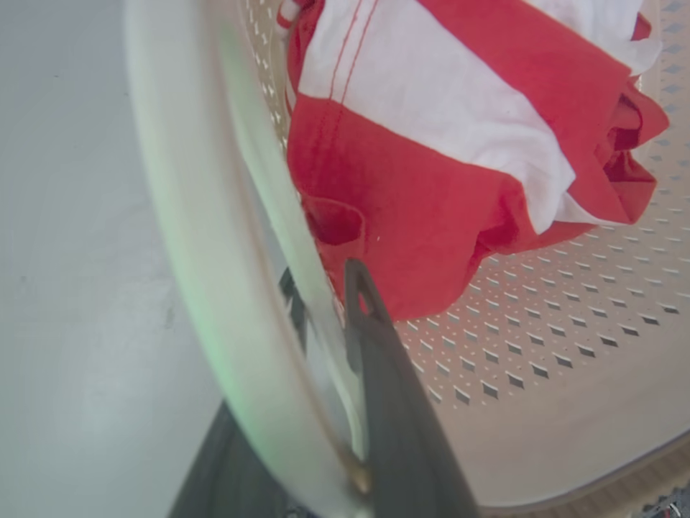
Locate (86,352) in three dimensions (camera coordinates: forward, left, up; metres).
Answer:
(0.313, 0.238, -0.086)

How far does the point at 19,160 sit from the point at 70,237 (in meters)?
0.069

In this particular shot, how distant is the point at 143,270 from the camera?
0.948ft

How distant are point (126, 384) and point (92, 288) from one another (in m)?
0.094

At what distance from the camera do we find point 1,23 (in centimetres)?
22.5

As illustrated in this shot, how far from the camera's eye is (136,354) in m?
0.303

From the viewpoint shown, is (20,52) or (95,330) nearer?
(20,52)

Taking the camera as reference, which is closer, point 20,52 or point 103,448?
point 20,52

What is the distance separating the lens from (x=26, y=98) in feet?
0.802

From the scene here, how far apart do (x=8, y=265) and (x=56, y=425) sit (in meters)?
0.168

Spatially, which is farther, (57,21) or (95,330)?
(95,330)

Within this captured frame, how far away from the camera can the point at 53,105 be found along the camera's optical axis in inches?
9.85

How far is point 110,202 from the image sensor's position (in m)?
0.282

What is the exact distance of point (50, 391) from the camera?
32.0 centimetres

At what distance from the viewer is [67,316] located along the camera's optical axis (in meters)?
0.301

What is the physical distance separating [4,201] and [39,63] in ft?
0.370

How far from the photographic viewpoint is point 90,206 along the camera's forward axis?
0.916 ft

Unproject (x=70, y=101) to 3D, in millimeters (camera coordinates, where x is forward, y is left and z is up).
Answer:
(252, 210, 120)

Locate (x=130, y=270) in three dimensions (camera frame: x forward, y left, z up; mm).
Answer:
(294, 184, -10)

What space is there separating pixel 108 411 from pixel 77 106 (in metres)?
0.277

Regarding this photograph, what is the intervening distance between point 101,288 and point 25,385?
0.130 m
